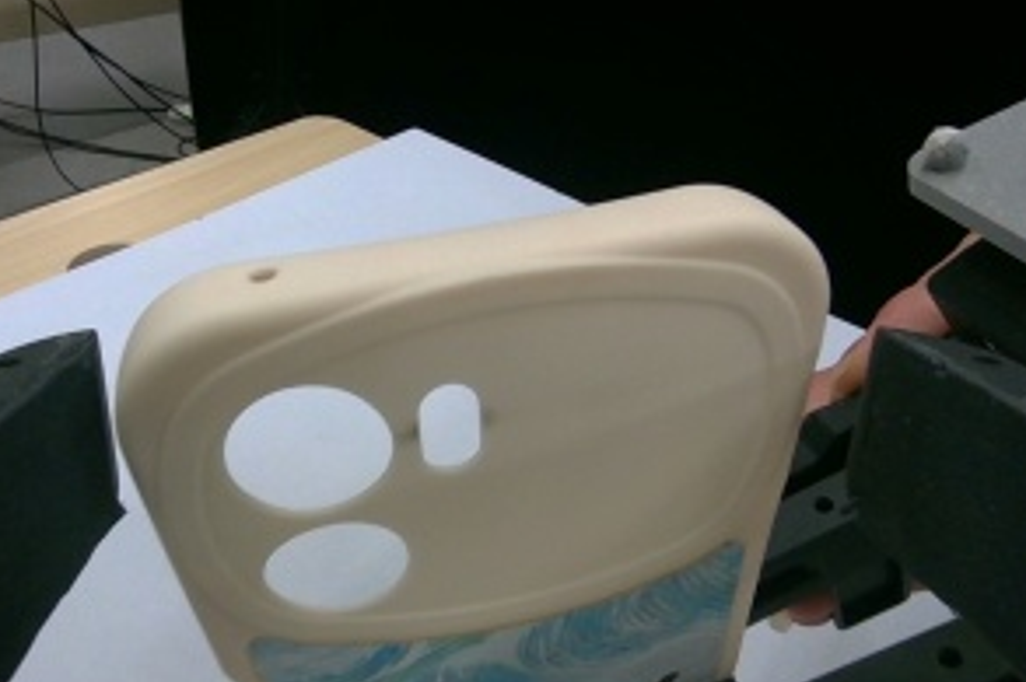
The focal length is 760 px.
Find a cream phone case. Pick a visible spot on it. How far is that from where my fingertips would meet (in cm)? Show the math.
Where the fingertips would meet: at (482, 352), depth ~ 11.4 cm
Cream phone case: at (460, 424), depth ~ 33.2 cm
Forward = object depth - fingertip depth = 33.2 - 11.4 = 21.8 cm
Right of the fingertips ~ 0.9 cm
Down from the fingertips ~ 4.6 cm
Straight-line distance = sqrt(forward**2 + right**2 + down**2) = sqrt(21.8**2 + 0.9**2 + 4.6**2) = 22.3 cm
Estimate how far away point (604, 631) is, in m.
0.12
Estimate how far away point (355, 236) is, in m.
0.45
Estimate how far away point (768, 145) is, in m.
0.89
